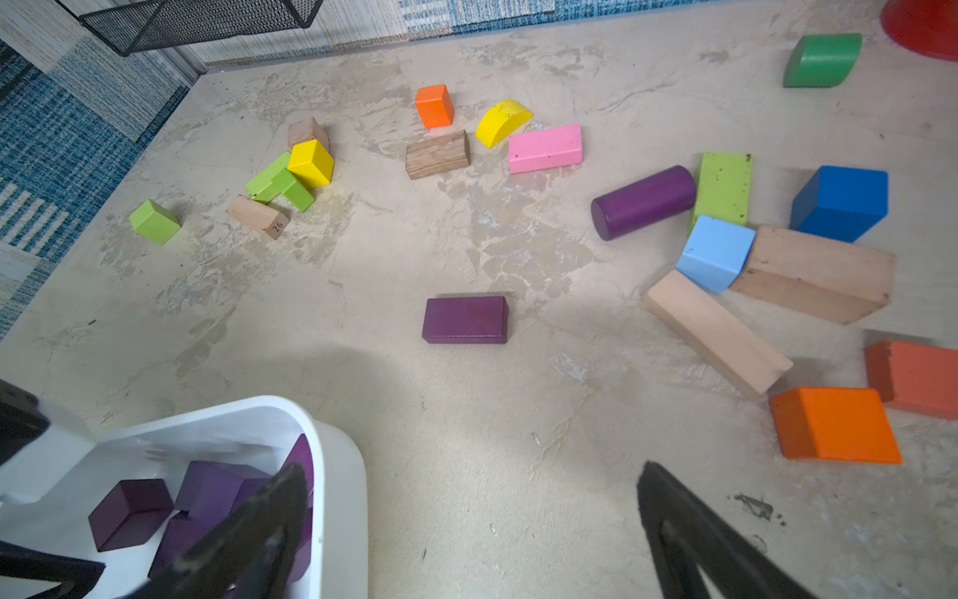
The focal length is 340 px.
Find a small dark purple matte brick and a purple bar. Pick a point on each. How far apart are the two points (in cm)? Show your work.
Small dark purple matte brick: at (134, 508), depth: about 23.0 cm
Purple bar: at (460, 319), depth: about 23.9 cm
Gap in the image plane: about 25.3 cm
Depth gap = 23.9 - 23.0 = 0.9 cm
Total distance = sqrt(gap in the image plane^2 + depth gap^2) = sqrt(25.3^2 + 0.9^2) = 25.3 cm
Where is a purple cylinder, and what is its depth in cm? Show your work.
Position in the image: (660, 196)
Edge pixels: (636, 182), (652, 223)
Apparent size = sqrt((652 - 636)^2 + (223 - 182)^2) = 44 px
True size: about 2.8 cm
Depth = focal length * true size / apparent size = 340 * 2.8 / 44 = 21.6 cm
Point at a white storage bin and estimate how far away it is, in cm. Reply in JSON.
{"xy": [247, 431], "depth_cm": 22.6}
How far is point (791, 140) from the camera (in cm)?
24.4
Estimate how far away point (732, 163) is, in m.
0.23
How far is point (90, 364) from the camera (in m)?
0.34
